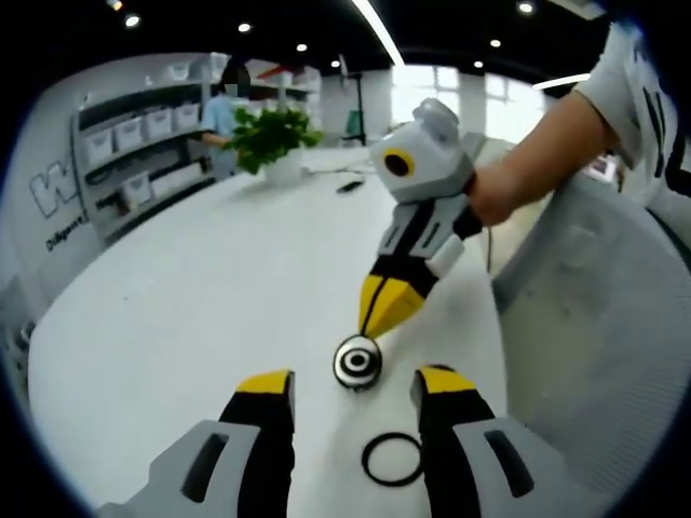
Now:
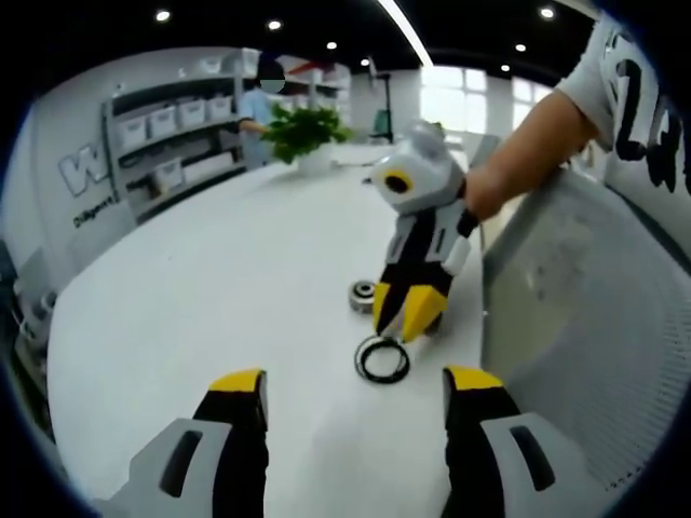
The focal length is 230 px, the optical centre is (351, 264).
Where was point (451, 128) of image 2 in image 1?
hidden
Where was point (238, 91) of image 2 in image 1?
[205, 97]
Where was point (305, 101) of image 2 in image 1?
[274, 106]
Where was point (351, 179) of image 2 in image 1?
[324, 187]
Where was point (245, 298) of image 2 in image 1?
[205, 365]
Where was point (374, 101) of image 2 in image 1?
[345, 102]
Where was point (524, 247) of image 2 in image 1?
[544, 273]
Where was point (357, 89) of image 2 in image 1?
[328, 90]
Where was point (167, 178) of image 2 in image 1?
[136, 194]
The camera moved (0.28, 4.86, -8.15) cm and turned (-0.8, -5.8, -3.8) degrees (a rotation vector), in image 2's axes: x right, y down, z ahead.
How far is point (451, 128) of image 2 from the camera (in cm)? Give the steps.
Same point in image 1: hidden, so can't triangulate
Depth by eye ≈ 369.0 cm
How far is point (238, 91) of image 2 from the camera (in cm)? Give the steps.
Same point in image 1: (205, 97)
Lens distortion: too large to triangulate
Depth by eye ≈ 170.4 cm
